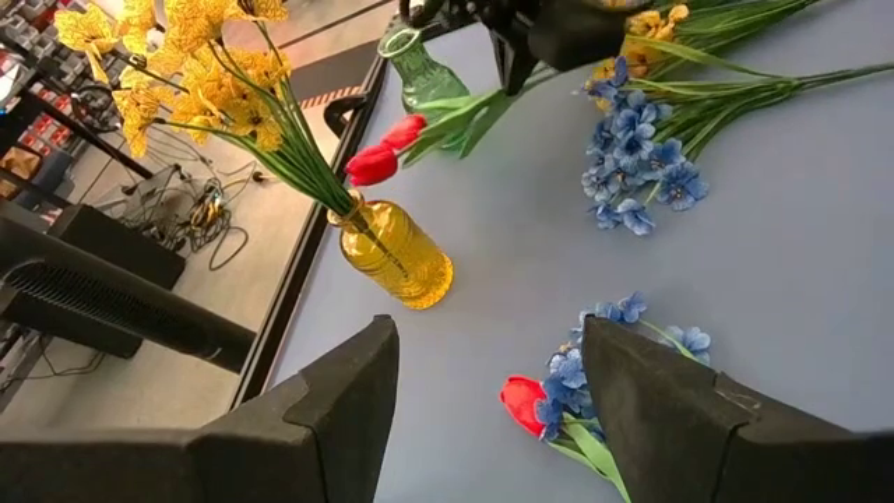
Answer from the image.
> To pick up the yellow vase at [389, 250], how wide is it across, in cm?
5.8 cm.
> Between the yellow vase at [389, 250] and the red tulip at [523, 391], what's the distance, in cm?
15.0 cm.
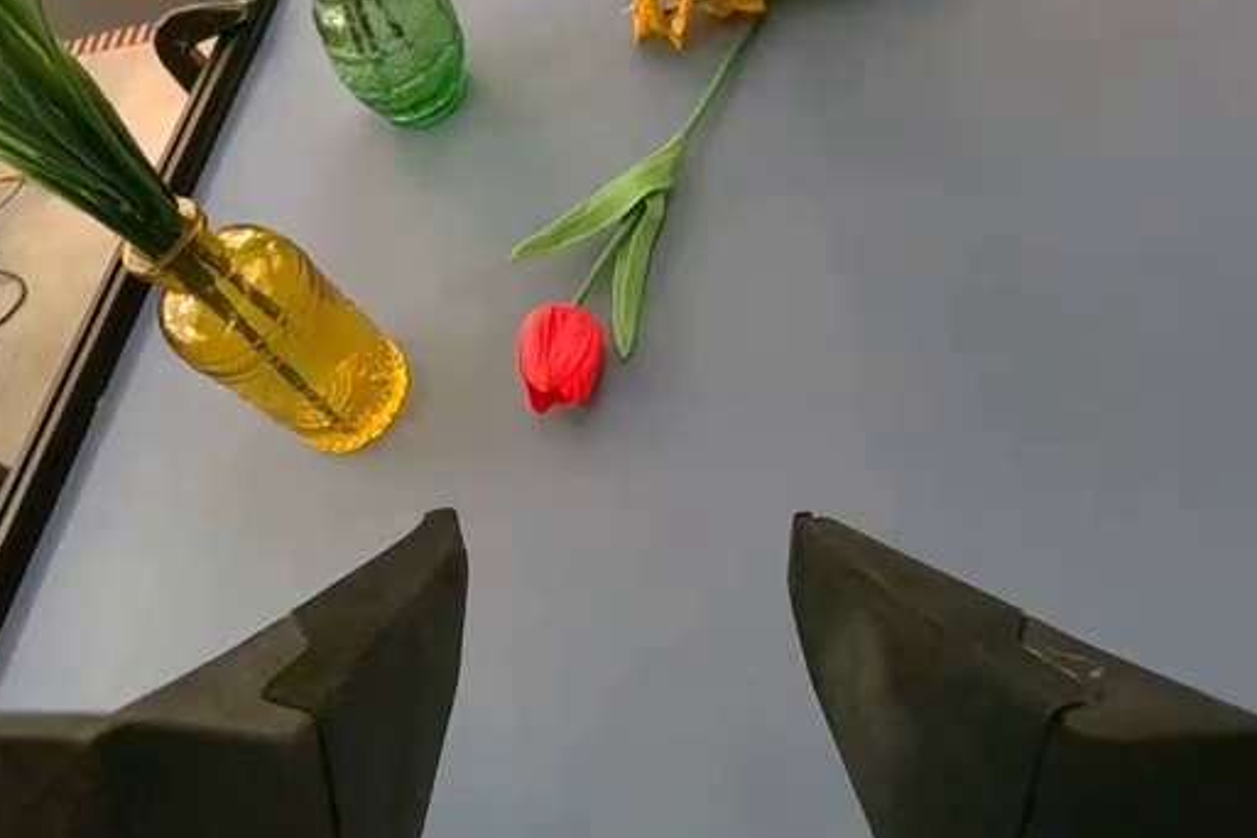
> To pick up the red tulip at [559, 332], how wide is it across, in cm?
3.3 cm.
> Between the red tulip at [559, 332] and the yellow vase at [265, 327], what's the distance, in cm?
11.4 cm.
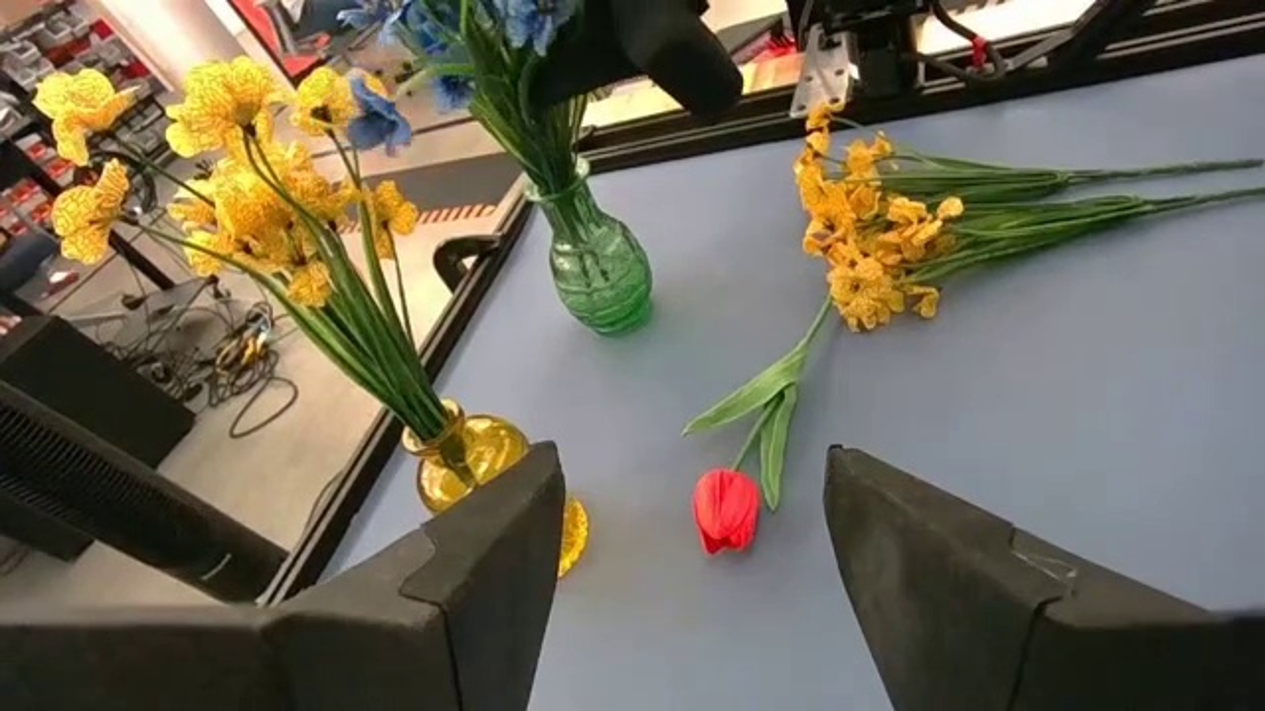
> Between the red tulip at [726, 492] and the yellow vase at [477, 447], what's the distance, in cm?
13.2 cm.
